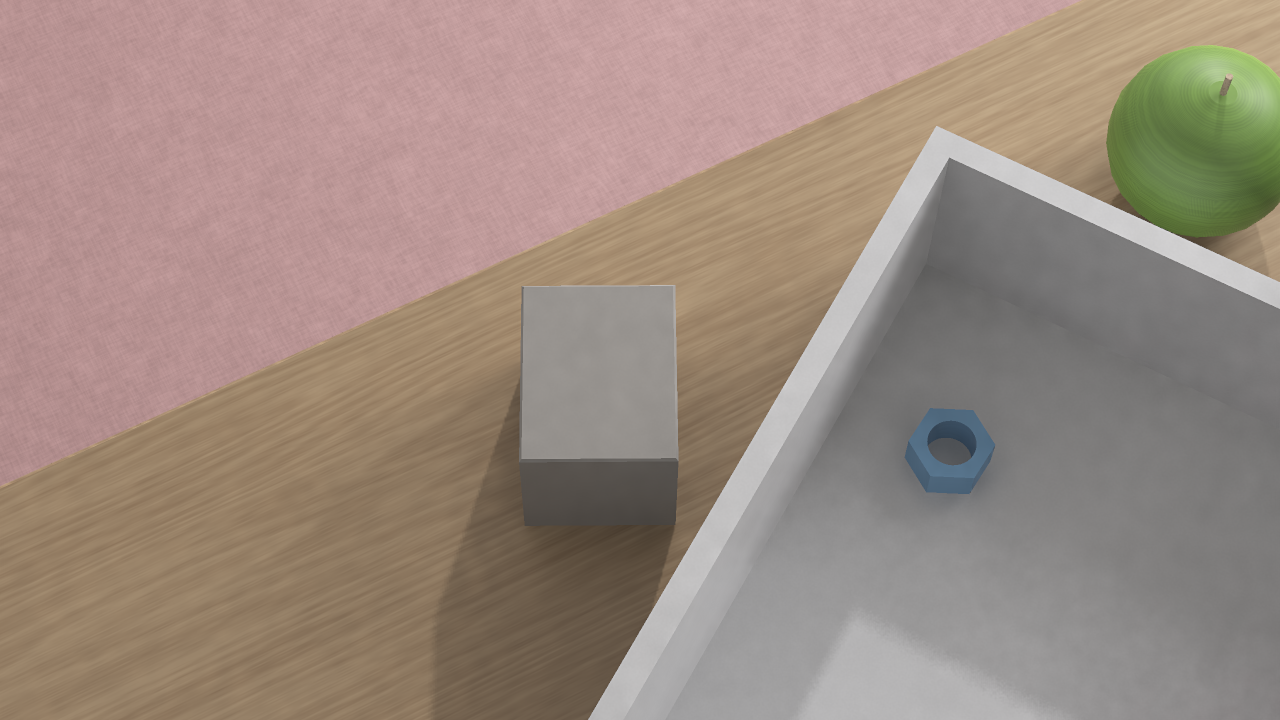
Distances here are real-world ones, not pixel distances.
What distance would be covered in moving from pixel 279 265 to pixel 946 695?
1228 millimetres

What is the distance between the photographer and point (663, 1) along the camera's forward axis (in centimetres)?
209.0

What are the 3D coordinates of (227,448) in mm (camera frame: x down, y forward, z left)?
(31, 863, 143)

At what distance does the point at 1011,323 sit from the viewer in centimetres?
88.4

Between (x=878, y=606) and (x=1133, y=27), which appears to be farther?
(x=1133, y=27)

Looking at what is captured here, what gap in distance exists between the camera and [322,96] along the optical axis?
2045mm

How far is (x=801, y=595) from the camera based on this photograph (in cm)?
83.7

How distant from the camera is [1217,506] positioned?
0.852m

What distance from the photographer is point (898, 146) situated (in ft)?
3.023

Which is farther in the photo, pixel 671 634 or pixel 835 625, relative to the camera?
pixel 835 625

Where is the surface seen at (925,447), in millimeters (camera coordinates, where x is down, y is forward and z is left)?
(30, 847, -97)

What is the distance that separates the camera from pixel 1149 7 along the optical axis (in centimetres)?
95.1

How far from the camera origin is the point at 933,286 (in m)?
0.891

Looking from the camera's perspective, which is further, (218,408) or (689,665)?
(218,408)

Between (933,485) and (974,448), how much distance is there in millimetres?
20

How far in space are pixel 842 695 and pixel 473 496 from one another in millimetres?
144

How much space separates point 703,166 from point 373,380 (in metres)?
1.161
